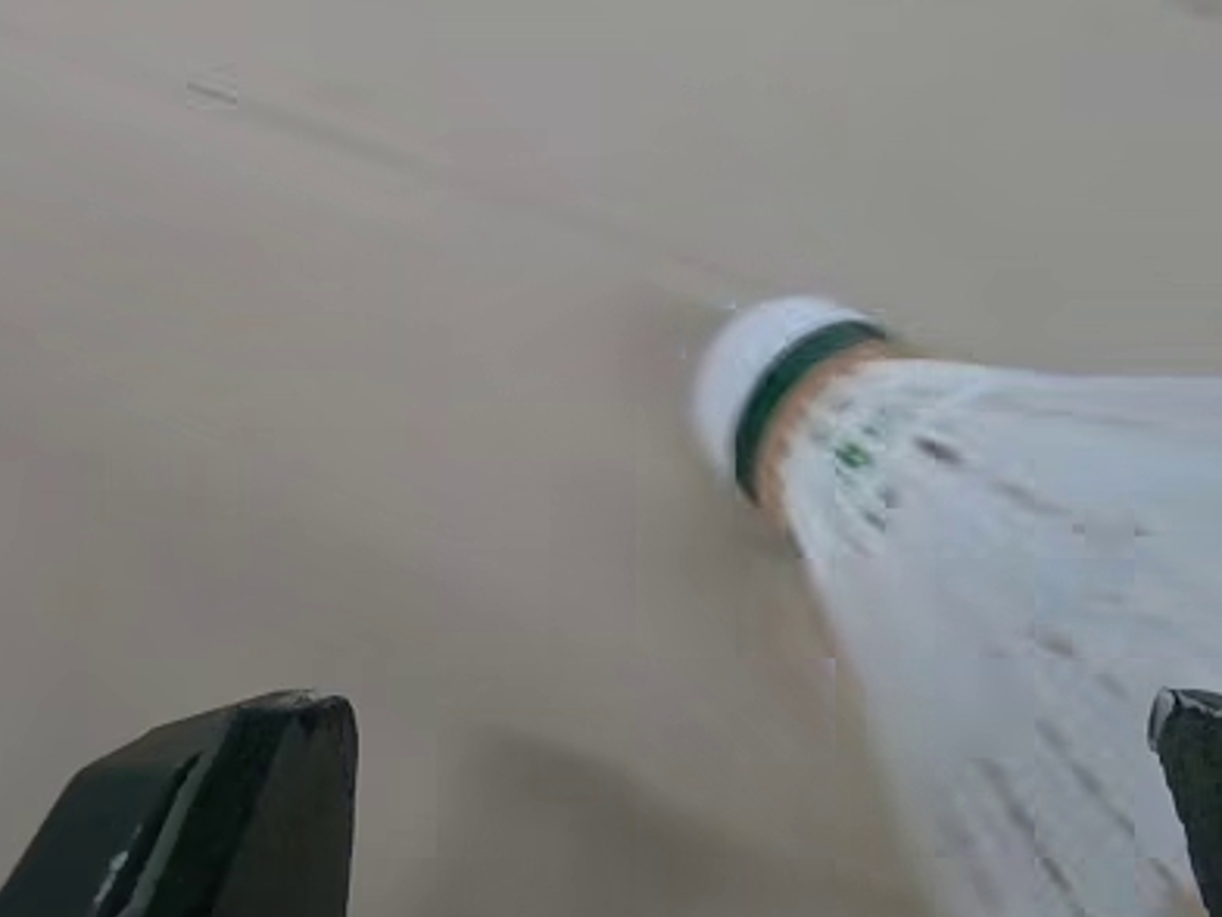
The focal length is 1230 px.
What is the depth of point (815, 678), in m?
0.140
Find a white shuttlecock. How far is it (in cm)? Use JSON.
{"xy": [1033, 547], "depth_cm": 14.3}
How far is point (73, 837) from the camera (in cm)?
6.8
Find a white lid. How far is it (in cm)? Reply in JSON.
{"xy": [765, 329], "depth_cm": 15.2}
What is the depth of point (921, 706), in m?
0.135
